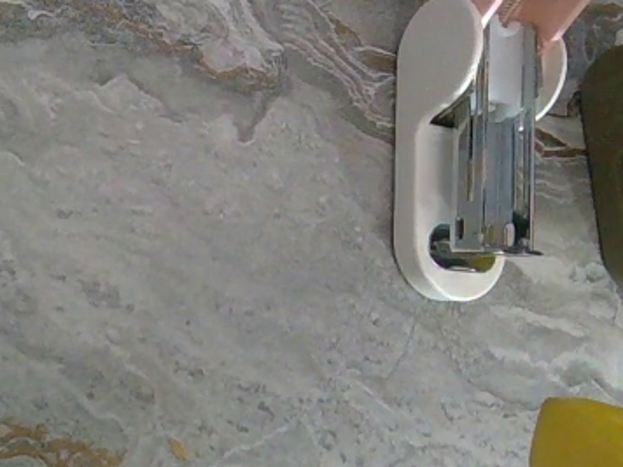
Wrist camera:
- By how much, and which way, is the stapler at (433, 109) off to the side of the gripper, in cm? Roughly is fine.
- Approximately 4 cm right.
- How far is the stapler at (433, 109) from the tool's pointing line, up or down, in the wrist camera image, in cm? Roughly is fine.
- Estimate: 2 cm up.
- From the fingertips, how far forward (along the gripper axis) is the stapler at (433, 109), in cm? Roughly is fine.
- 7 cm ahead.
